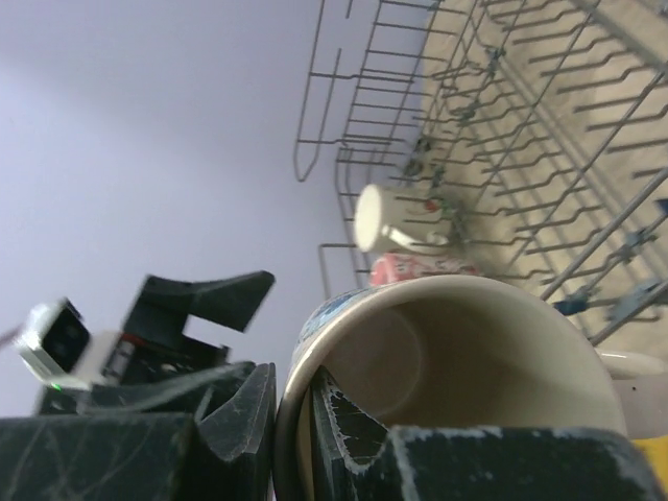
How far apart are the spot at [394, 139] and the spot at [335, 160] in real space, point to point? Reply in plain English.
Around 0.109 meters.

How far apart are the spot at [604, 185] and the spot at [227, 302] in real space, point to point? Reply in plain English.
Around 0.374 meters.

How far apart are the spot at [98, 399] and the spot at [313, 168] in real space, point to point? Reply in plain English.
Around 0.588 meters.

